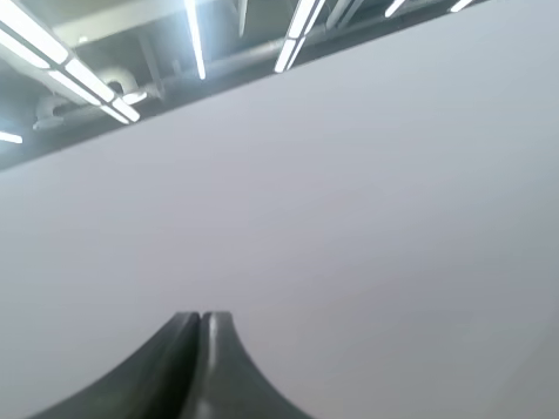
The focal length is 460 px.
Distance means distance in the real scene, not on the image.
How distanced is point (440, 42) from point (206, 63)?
405.6cm

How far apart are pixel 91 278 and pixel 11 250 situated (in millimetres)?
103

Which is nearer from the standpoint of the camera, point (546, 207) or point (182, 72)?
point (546, 207)

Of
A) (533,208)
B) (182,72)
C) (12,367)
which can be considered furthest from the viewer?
(182,72)

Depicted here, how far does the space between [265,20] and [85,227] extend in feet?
13.942

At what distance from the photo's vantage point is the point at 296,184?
56.7 cm

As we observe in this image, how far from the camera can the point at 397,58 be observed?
1.875ft

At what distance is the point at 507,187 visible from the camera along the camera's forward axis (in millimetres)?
595

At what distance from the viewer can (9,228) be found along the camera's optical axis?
1.767ft

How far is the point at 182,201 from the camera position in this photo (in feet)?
1.822

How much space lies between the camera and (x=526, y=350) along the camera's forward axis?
60.9 cm

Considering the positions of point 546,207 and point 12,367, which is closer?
point 12,367

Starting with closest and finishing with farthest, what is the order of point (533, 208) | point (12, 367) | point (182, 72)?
point (12, 367) < point (533, 208) < point (182, 72)

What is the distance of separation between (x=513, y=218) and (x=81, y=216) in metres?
0.544

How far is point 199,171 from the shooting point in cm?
55.6

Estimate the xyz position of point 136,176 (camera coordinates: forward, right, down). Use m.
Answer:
(0.549, -0.174, -0.040)

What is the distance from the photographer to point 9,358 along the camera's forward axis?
546mm

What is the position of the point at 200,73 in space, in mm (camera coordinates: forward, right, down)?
(4379, -760, -1299)

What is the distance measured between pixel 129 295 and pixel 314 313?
23.2 cm

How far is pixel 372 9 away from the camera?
540.1 centimetres

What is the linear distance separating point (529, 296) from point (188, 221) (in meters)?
0.452

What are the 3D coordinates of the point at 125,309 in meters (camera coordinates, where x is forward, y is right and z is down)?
(0.556, -0.193, 0.125)

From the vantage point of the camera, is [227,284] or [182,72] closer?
[227,284]
